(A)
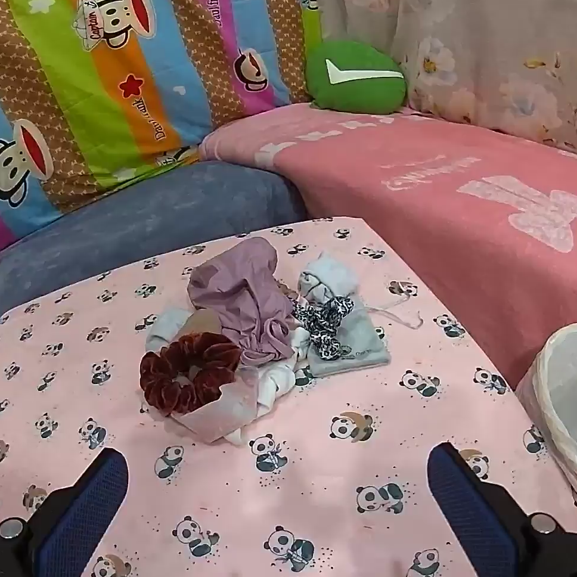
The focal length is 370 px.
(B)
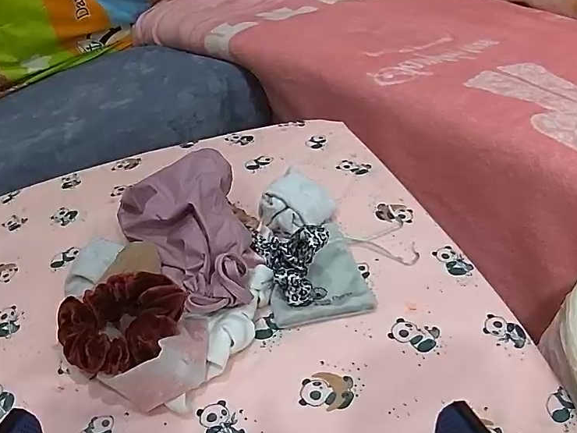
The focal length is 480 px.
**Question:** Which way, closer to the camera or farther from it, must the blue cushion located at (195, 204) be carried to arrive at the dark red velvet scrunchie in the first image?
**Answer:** closer

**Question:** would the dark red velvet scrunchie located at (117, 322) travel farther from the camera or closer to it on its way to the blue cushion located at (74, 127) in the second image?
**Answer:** farther

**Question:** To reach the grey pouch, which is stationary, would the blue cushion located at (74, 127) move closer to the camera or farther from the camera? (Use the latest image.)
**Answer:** closer

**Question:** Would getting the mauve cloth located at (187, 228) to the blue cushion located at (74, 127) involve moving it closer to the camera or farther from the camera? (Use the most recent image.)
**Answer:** farther

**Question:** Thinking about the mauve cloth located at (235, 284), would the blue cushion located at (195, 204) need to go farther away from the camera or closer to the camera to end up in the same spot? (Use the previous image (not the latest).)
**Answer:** closer

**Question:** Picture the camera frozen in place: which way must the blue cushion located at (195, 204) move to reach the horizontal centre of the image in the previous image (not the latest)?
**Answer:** right

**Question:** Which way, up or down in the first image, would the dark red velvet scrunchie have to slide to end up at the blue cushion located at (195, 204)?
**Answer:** up

